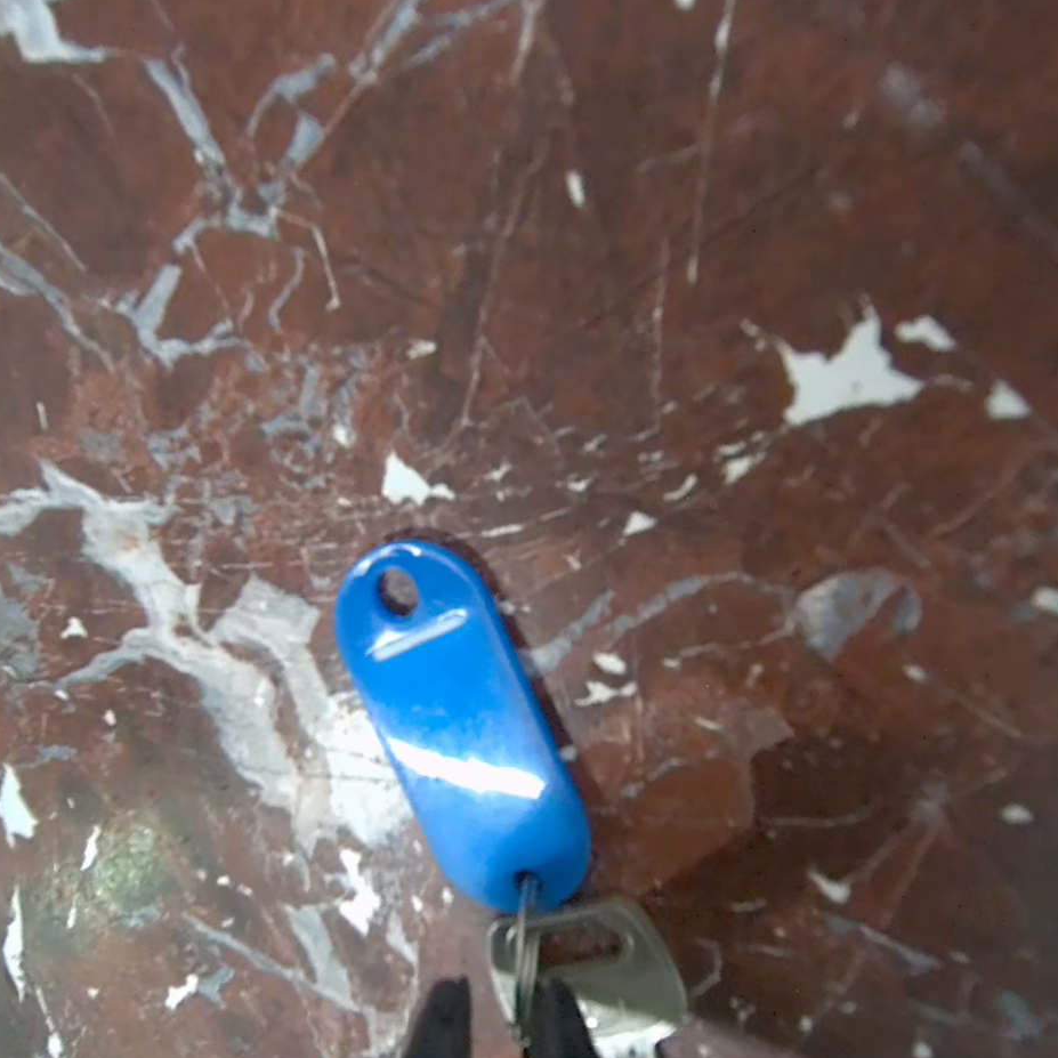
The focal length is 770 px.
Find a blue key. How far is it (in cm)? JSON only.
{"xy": [422, 639], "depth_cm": 9.7}
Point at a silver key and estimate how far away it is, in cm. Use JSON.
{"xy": [628, 986], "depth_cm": 10.1}
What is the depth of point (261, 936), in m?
0.122
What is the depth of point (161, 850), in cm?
12.4
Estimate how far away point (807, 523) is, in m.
0.082
